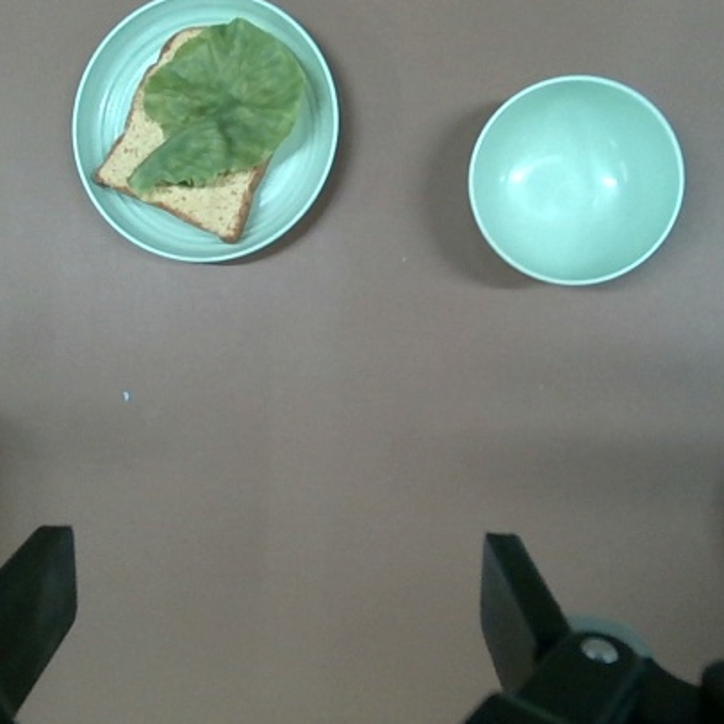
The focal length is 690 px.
- Would moving the gripper 0.61 metres in its pointing direction leave it still before the light blue plate seen at <304, 159>?
- No
- Vertically, in the gripper's view, how far is the light blue plate seen at <304, 159> from the jaws' center line?
- Up by 0.141 metres
